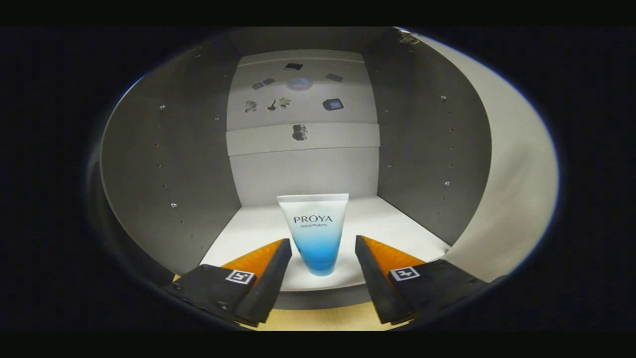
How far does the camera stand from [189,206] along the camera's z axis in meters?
0.21

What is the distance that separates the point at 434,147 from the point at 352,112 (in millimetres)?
302

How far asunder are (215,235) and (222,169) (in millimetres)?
185

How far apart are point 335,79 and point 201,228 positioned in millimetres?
565

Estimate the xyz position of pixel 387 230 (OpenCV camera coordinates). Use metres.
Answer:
(0.123, 0.097, 0.276)

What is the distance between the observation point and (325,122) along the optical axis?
1.447ft

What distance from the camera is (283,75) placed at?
37.6 centimetres

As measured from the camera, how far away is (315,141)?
447 millimetres

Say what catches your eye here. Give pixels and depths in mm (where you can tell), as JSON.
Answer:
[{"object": "cabinet door", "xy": [457, 139]}, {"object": "white-to-blue cosmetic tube", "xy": [315, 233]}, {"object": "white cabinet floor", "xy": [397, 223], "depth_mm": 293}]

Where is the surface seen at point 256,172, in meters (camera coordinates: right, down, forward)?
(-0.186, -0.042, 0.441)

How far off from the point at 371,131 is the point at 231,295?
490 millimetres

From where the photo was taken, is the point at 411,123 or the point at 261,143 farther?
the point at 261,143

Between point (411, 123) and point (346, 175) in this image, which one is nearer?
point (411, 123)

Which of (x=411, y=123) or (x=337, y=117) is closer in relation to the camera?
(x=411, y=123)

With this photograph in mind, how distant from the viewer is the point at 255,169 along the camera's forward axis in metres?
0.44

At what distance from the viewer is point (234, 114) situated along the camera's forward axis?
0.39 metres

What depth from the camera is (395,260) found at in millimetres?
91

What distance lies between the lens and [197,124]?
0.752ft
